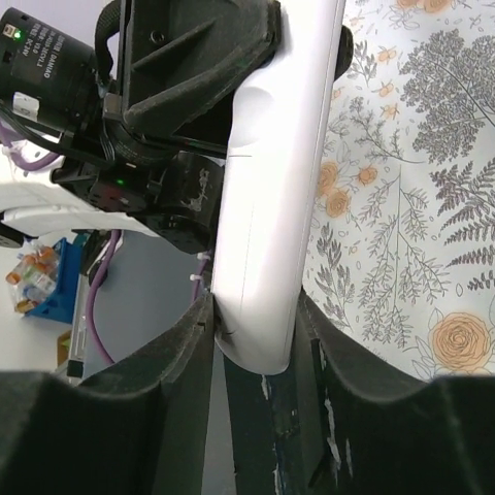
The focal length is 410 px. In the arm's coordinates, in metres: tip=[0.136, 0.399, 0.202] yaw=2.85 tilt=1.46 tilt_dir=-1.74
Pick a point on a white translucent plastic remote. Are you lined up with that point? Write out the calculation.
White translucent plastic remote: pixel (284, 98)
Where the gripper would land if lowered vertically: (256, 304)
Error right in the picture ~ 0.047 m
Error up in the picture ~ 0.042 m
Picture right, in the arm's axes = (cos(yaw), sin(yaw)) = (cos(2.85), sin(2.85)) = (-0.958, 0.287)
Picture up, in the arm's axes = (-sin(yaw), cos(yaw)) = (-0.287, -0.958)
Move = error right * picture right + error up * picture up = 0.047 * (-0.958, 0.287) + 0.042 * (-0.287, -0.958) = (-0.057, -0.027) m
Target = tip + move = (0.136, 0.399) + (-0.057, -0.027) = (0.079, 0.372) m
Distance to move = sqrt((-0.057)**2 + (-0.027)**2) = 0.063 m
Lined up (within 0.02 m)? 0.063 >= 0.02, so no
